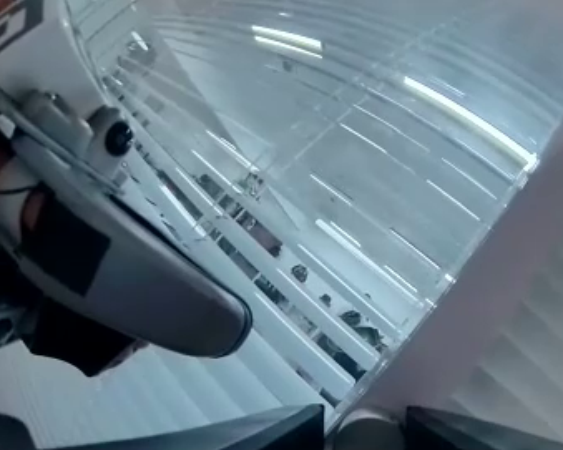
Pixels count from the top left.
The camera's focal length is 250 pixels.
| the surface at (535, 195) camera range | 9.2 centimeters |
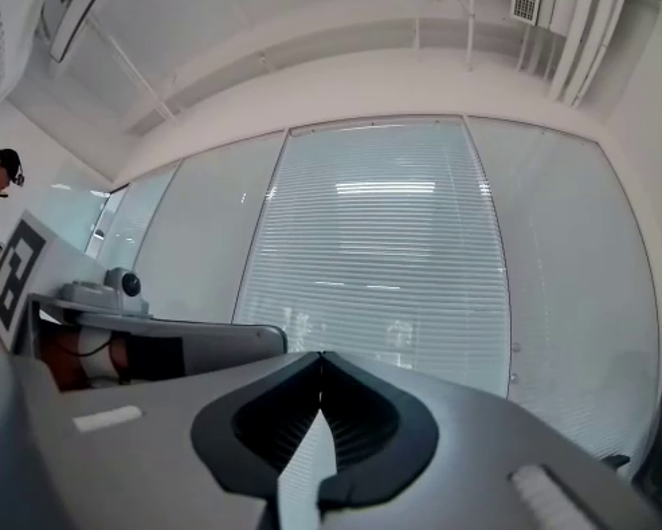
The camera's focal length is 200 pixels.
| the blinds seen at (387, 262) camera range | 75.4 centimeters |
